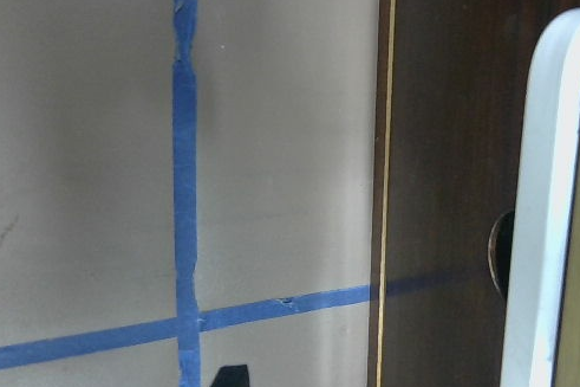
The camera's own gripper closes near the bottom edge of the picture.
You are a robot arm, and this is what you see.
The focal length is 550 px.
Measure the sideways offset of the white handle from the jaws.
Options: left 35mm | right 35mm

right 35mm

